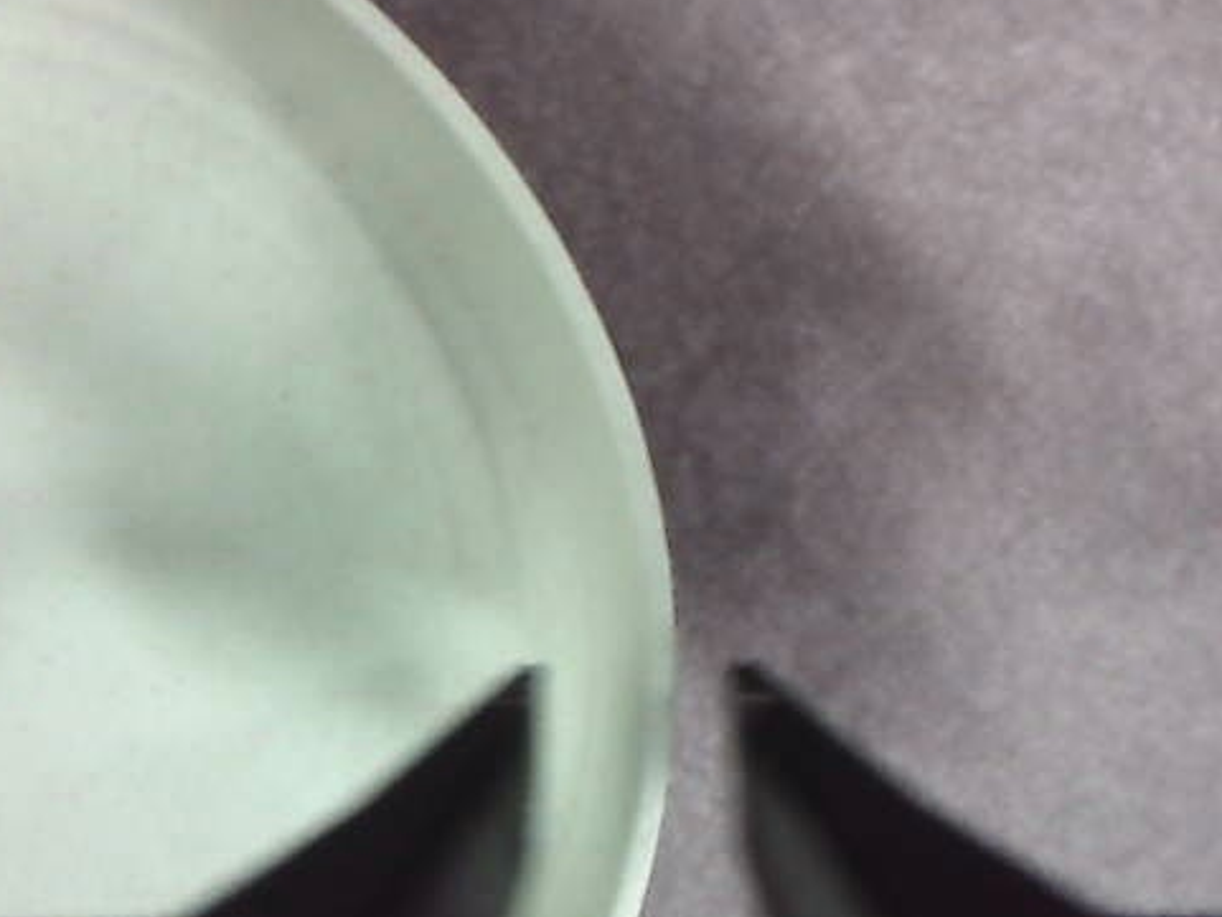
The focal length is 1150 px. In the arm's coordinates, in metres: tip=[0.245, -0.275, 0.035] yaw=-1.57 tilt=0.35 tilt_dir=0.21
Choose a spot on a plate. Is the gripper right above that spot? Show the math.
Plate: pixel (224, 435)
Going straight down, the gripper lands at: (641, 685)
Offset right in the image ≈ -0.057 m
Offset up in the image ≈ 0.032 m
Image right, in the arm's axes = (cos(yaw), sin(yaw)) = (cos(-1.57), sin(-1.57)) = (0.001, -1.000)
Image up, in the arm's axes = (-sin(yaw), cos(yaw)) = (1.000, 0.001)
Move = offset right · image right + offset up · image up = -0.057 · (0.001, -1.000) + 0.032 · (1.000, 0.001) = (0.032, 0.057) m
Target = tip + move = (0.245, -0.275) + (0.032, 0.057) = (0.277, -0.218) m
Length of the move = √(0.032² + 0.057²) = 0.065 m
Lined up (within 0.02 m)? 0.065 ≥ 0.02, so no
